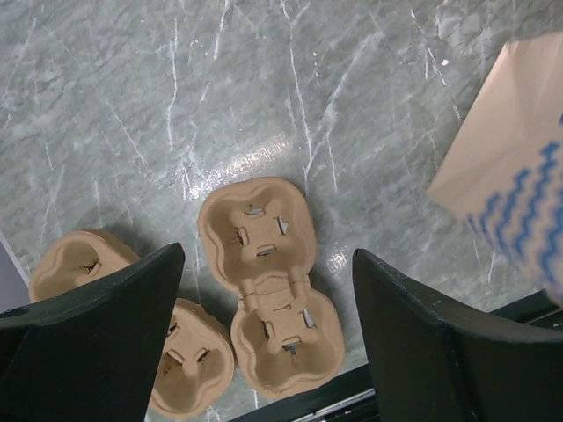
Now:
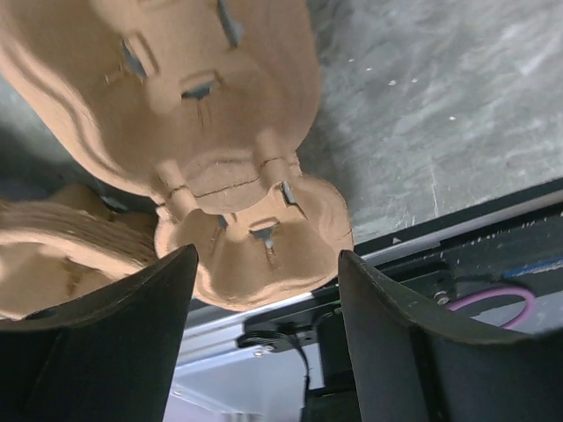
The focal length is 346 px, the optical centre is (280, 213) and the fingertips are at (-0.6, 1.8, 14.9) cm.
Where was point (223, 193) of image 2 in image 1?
[272, 294]
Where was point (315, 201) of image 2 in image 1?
[319, 307]
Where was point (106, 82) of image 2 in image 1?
[230, 242]
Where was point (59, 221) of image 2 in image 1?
[188, 305]
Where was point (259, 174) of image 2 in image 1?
[290, 286]
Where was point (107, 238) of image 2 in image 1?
[208, 319]
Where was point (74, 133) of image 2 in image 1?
[215, 258]
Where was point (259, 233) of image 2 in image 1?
[288, 347]
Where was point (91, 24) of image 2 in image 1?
[227, 222]
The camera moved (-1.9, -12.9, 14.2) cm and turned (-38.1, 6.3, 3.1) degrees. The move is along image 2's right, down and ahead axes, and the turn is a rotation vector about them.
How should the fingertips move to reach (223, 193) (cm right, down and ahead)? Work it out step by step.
Same point in image 1: (272, 294)
Lens distortion: small
Corrected for the turn = (272, 294) rotated by (38.1, -6.3, -3.1) degrees = (228, 53)
Disparity in y = 53 − 193 = -140 px
Pixels from centre = 53 − 213 = -160 px
Depth = (focal length × move down − pixels from centre × move ahead) / disparity = (346 × (-12.9) − (-160) × 14.2) / (-140) = (-4463.4 − (-2272)) / (-140) = -2191.4 / (-140) = 15.7 cm
Right of the camera = (x − centre x) × depth / focal length = (223 − 280) × 15.7 / 346 = -2.6 cm
Down from the camera = (y − centre y) × depth / focal length = (193 − 213) × 15.7 / 346 = -0.9 cm
Offset = (right, down, depth) − fingertips = (-2.6, -0.9, 15.7) − (-0.6, 1.8, 14.9) = (-2.0, -2.7, 0.8) cm
Between the fingers? no
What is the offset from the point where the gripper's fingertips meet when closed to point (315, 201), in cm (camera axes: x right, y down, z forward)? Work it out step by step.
Same point in image 1: (319, 307)
Lens distortion: small
Corrected for the turn = (319, 307) rotated by (38.1, -6.3, -3.1) degrees = (279, 66)
Disparity in y = 66 − 201 = -135 px
Pixels from centre = 66 − 213 = -147 px
Depth = (focal length × move down − pixels from centre × move ahead) / disparity = (346 × (-12.9) − (-147) × 14.2) / (-135) = (-4463.4 − (-2087.4)) / (-135) = -2376 / (-135) = 17.6 cm
Right of the camera = (x − centre x) × depth / focal length = (315 − 280) × 17.6 / 346 = 1.8 cm
Down from the camera = (y − centre y) × depth / focal length = (201 − 213) × 17.6 / 346 = -0.6 cm
Offset = (right, down, depth) − fingertips = (1.8, -0.6, 17.6) − (-0.6, 1.8, 14.9) = (2.4, -2.4, 2.7) cm
Between the fingers? no
